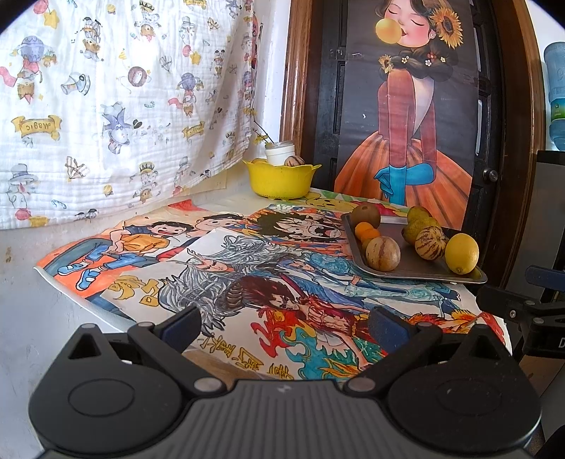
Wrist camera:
I want to know how far the lemon at (462,253) is from the camera. Report lengths in cm.
Answer: 30.4cm.
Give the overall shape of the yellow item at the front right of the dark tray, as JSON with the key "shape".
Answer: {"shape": "oval"}
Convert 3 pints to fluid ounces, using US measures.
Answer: 48 US fluid ounces
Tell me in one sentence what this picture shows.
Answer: A black robot gripper faces a table with a dark tray of fruit-like items and a yellow bowl, with a cartoon-printed white cloth on the left and a painting of a woman blowing bubble gum behind.
Give me the depth of the kiwi at (366,215). Report lengths in cm.
Answer: 43.9cm.
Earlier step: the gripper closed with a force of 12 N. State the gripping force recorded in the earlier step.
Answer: 12 N
The spot at (277,235) — depth? Report lengths in cm.
Answer: 43.2cm.
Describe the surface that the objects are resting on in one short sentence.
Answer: The objects rest on a tabletop covered with colourful comic-style artwork.
